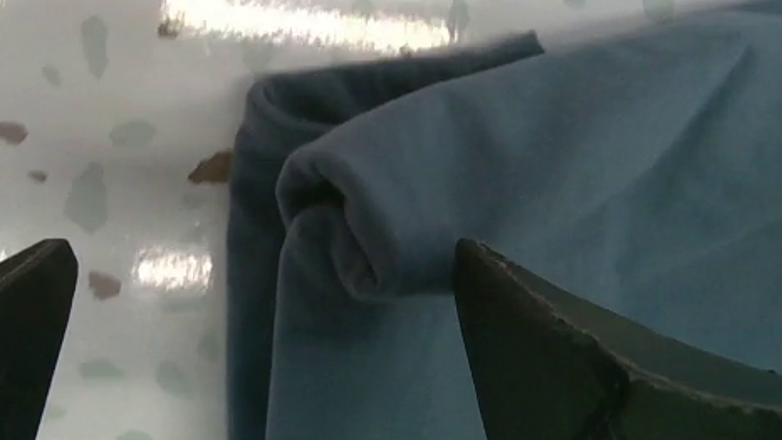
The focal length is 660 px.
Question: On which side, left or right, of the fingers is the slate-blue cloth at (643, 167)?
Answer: Right

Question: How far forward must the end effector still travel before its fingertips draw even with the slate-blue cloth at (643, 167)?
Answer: Approximately 5.3 centimeters

